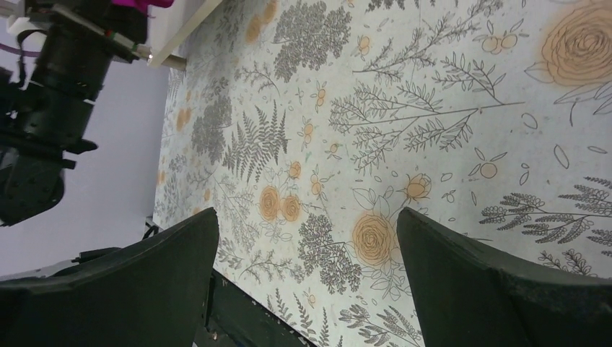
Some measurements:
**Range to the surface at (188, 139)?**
About 57.3 cm

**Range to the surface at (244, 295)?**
About 37.8 cm

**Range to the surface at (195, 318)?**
About 11.9 cm

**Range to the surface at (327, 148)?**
About 28.8 cm

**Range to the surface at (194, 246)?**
About 11.7 cm

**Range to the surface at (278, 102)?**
About 35.6 cm

